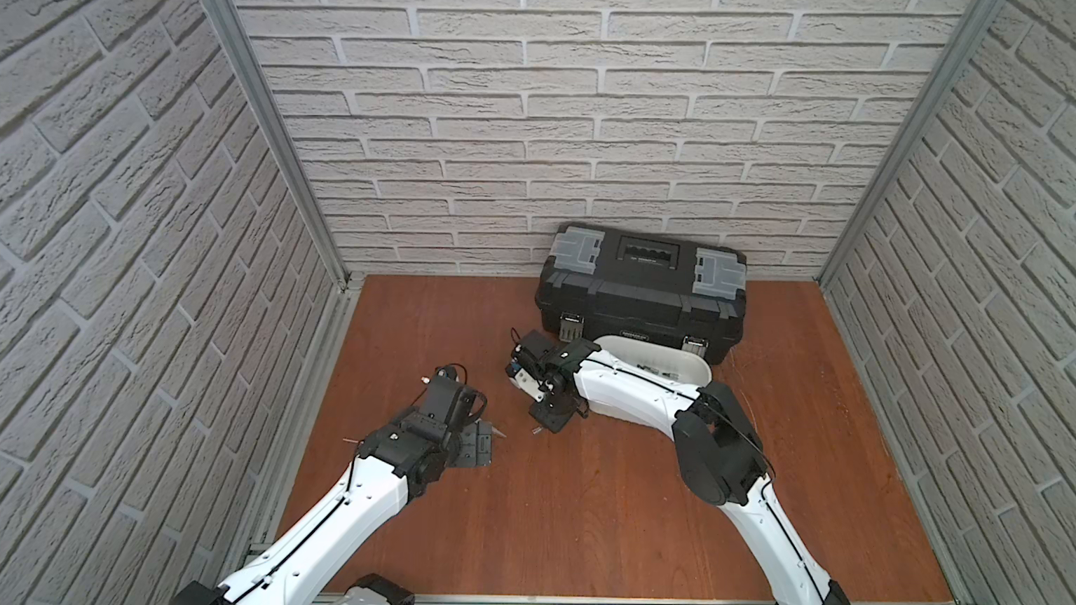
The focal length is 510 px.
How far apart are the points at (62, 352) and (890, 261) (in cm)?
131.7
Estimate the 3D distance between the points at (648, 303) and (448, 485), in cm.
49.6
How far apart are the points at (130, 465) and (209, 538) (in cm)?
22.4
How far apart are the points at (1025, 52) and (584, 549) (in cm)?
99.8
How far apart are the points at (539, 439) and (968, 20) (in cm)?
99.0
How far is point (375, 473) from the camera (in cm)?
54.0
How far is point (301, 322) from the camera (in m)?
1.10
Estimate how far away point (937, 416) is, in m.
0.90
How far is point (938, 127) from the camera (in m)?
0.91
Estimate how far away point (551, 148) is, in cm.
100.6
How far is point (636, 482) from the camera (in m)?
0.91
